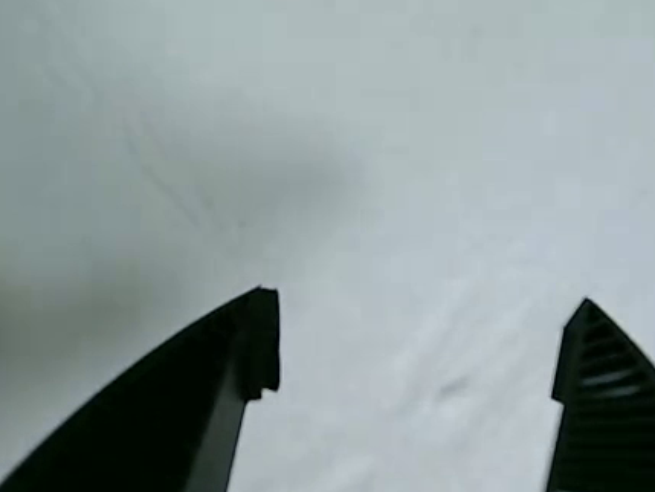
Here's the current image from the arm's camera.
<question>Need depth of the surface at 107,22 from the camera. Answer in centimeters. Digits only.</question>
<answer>17.9</answer>
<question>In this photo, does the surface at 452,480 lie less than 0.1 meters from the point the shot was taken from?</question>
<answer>no</answer>
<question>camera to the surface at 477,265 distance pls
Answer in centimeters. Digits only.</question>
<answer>20.4</answer>
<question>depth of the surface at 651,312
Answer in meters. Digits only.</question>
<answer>0.225</answer>
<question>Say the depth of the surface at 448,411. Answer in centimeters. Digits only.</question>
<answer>18.9</answer>
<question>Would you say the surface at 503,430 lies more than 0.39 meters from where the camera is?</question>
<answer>no</answer>
